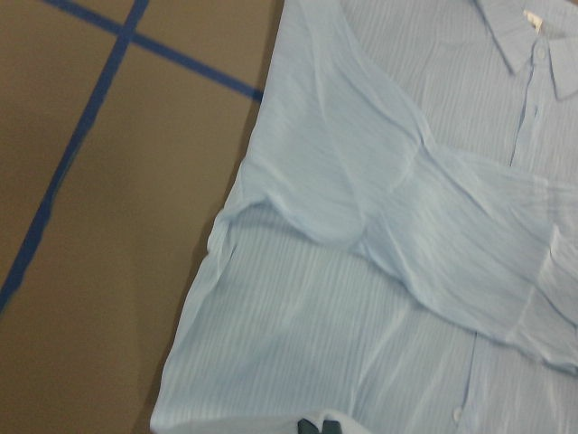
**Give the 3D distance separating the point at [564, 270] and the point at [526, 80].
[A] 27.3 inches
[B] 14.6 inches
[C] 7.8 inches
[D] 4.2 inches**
[C] 7.8 inches

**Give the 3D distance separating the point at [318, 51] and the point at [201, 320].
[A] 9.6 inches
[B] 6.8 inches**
[A] 9.6 inches

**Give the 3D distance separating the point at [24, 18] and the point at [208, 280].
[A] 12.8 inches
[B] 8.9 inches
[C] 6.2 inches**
[B] 8.9 inches

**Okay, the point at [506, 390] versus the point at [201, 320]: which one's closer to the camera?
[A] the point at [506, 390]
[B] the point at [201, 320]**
[B] the point at [201, 320]

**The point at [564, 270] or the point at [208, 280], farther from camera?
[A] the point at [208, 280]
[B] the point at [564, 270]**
[B] the point at [564, 270]

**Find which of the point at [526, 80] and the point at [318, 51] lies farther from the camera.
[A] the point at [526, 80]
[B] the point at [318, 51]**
[A] the point at [526, 80]

